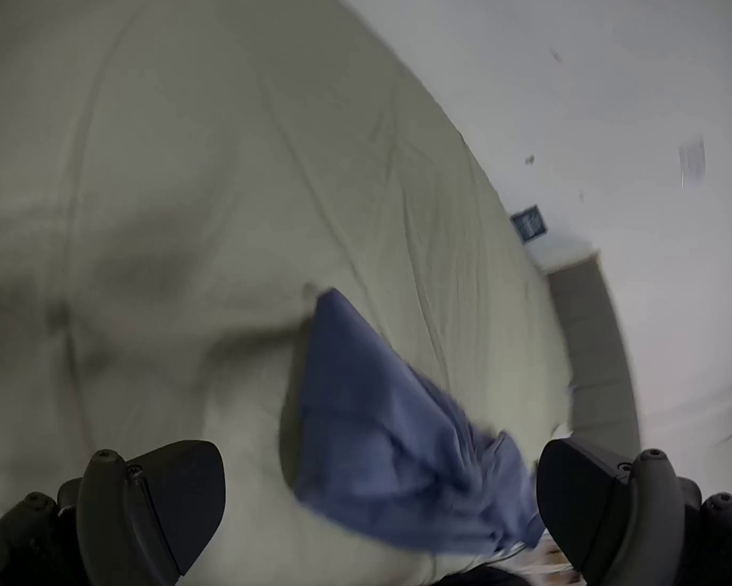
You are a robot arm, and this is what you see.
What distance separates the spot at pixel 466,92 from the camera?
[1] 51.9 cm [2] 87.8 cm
2
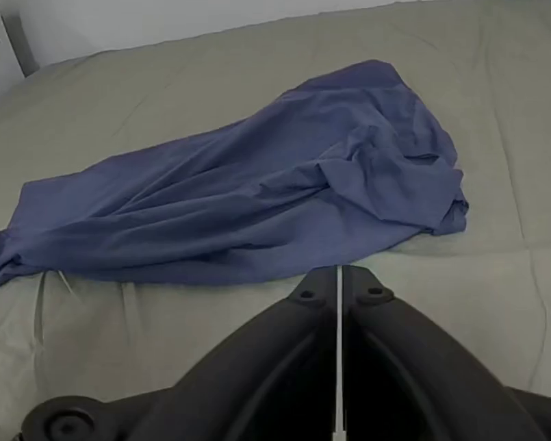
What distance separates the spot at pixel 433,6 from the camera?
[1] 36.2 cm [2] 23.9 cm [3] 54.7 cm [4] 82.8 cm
4
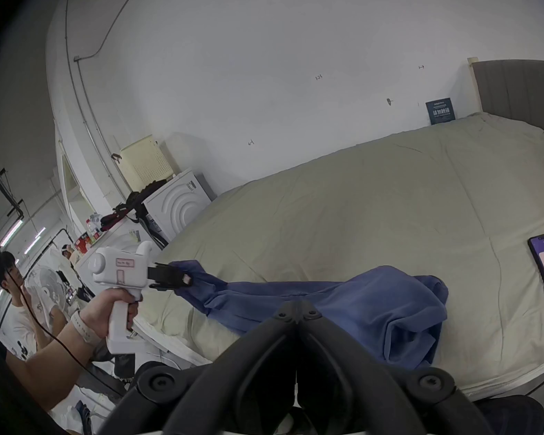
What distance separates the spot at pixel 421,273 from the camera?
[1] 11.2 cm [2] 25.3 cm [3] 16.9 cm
2
